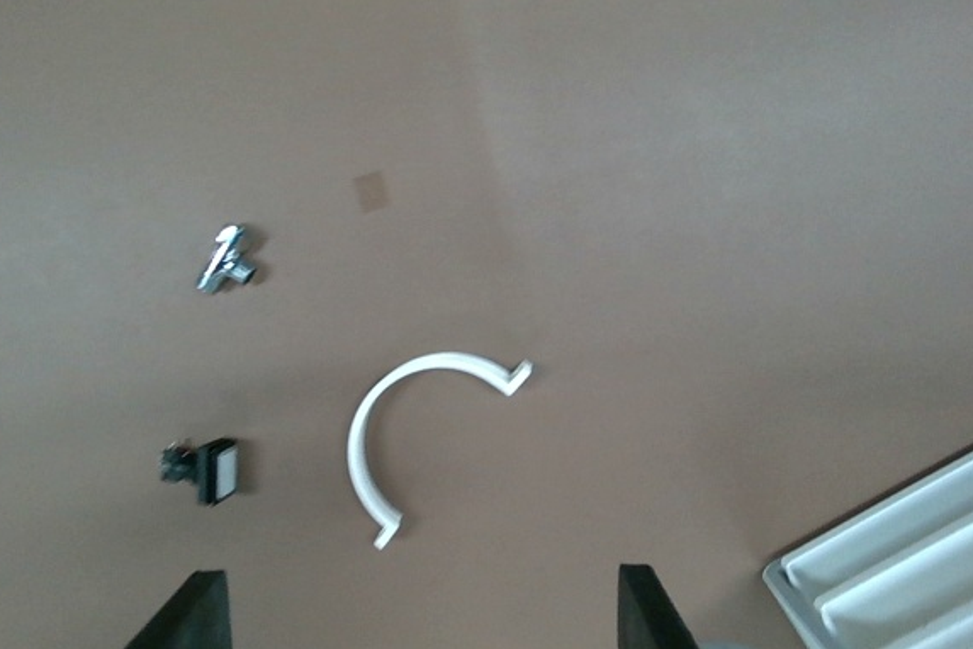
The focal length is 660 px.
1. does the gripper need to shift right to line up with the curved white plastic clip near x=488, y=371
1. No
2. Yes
2
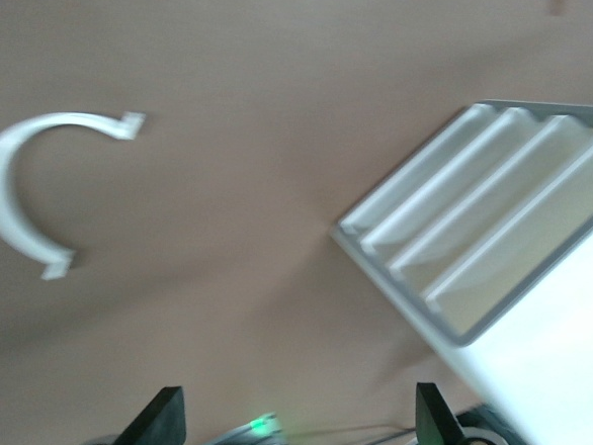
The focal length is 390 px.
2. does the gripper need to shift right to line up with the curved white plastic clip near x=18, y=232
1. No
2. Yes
1
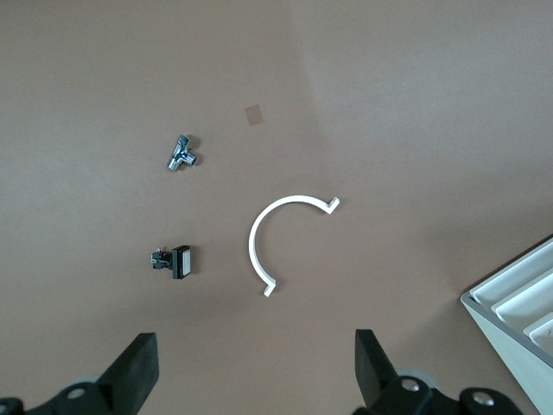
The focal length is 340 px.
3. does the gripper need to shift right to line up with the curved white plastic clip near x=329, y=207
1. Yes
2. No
1
